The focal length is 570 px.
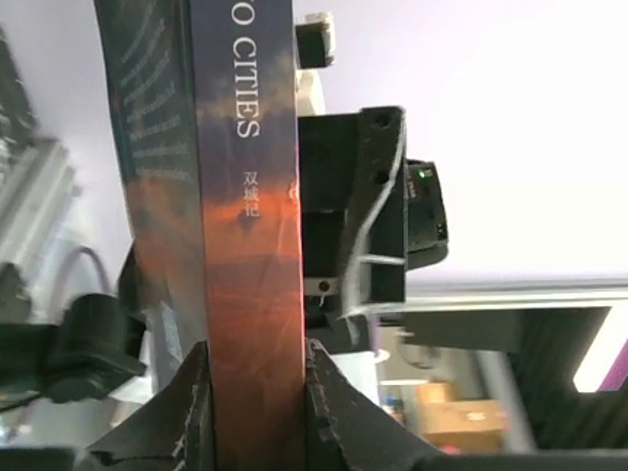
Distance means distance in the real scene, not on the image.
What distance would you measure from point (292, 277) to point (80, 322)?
0.41m

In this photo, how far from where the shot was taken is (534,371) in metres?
4.09

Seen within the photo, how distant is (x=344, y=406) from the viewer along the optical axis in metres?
0.09

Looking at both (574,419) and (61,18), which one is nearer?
(61,18)

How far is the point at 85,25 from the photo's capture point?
61.6 cm

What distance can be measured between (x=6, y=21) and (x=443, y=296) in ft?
2.24

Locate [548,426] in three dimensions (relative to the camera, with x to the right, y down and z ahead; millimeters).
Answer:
(1638, 1339, 3970)

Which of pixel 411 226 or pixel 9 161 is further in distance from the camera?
pixel 9 161

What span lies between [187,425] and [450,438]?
162.38 inches

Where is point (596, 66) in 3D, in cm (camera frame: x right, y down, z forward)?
(32.4, -19.3, 68.1)

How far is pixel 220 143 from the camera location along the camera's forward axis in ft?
0.34

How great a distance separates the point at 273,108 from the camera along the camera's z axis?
0.10 meters

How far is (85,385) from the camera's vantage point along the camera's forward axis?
45.6 cm

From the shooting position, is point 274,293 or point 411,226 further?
point 411,226

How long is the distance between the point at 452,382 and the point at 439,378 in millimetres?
102

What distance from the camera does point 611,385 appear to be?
3.33 m

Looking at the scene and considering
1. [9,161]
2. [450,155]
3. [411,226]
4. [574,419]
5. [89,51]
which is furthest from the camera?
[574,419]

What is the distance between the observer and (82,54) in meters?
0.64

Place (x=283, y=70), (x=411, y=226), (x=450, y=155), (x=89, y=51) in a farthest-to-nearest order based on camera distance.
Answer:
(x=450, y=155), (x=89, y=51), (x=411, y=226), (x=283, y=70)

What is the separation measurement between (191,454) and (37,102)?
0.70 metres

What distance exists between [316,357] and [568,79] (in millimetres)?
673

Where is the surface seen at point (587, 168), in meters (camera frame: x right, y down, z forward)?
(0.359, -0.087, 0.772)

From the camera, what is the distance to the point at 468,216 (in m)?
0.81
